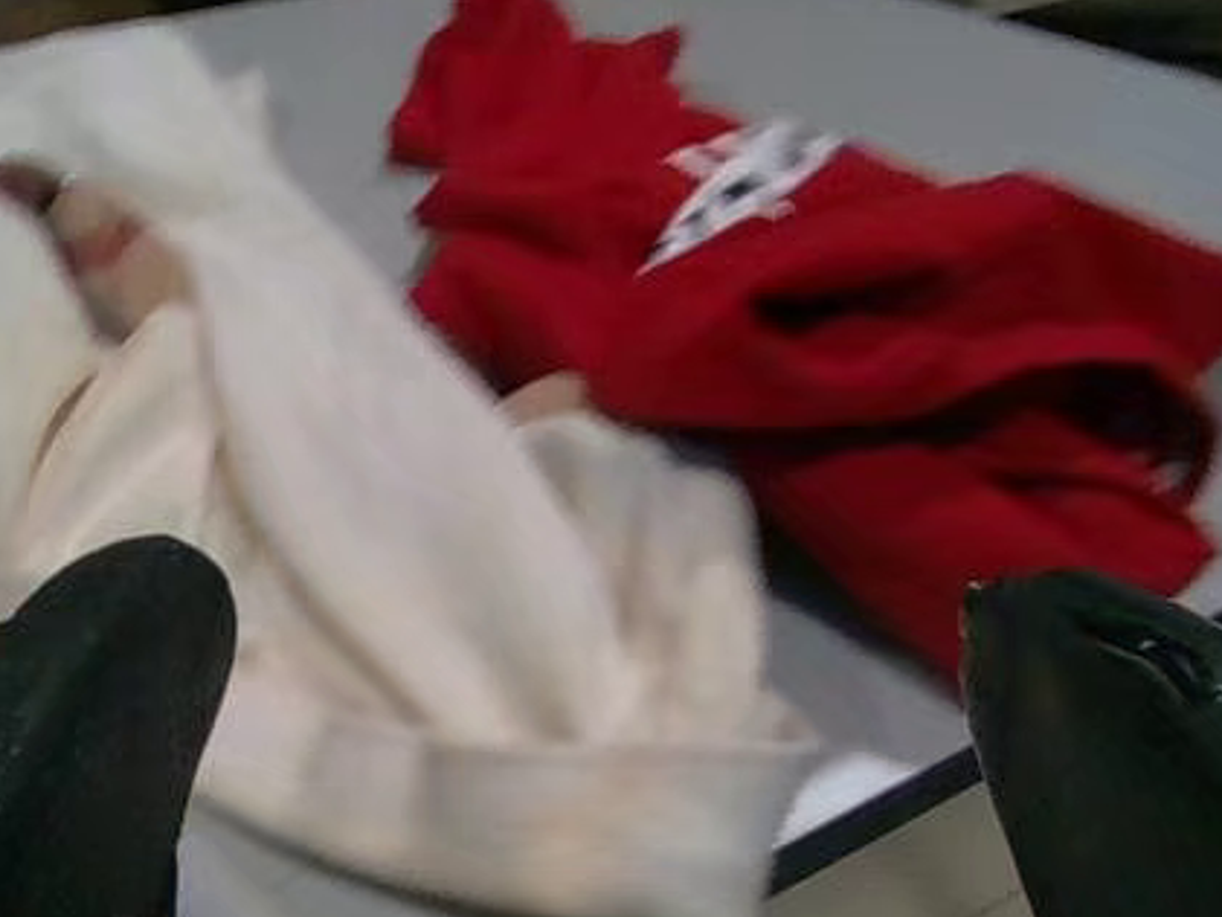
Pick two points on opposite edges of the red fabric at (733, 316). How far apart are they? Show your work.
Physical size ≈ 24.1 cm
Endpoints: (429, 194), (1188, 500)
Apparent size = √((1188 − 429)² + (500 − 194)²) = 818 px
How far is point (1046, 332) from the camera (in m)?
0.275
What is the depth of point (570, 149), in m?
0.452
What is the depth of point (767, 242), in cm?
27.7
